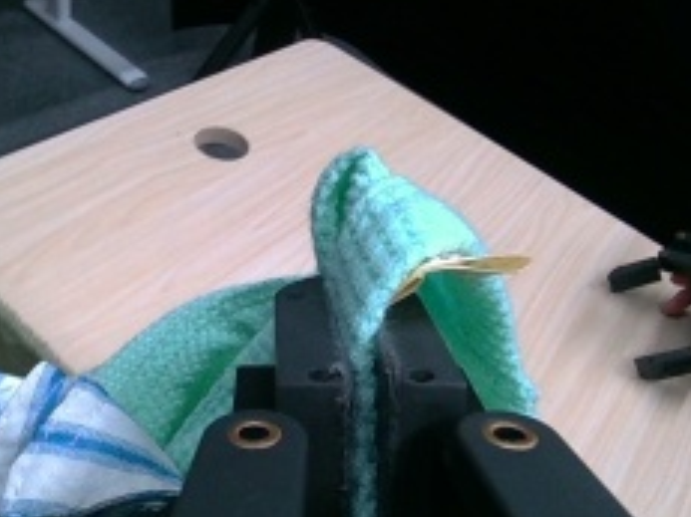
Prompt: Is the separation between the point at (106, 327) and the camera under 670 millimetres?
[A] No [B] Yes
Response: B

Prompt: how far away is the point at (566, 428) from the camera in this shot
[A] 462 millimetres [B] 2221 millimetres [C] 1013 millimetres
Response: A

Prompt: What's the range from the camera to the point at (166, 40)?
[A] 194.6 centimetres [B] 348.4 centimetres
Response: A

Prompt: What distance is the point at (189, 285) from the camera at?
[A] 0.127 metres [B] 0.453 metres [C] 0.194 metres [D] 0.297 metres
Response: B

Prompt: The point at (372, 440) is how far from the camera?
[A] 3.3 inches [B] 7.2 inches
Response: A

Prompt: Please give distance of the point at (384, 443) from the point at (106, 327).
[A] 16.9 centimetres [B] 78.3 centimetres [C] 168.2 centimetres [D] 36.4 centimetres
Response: D

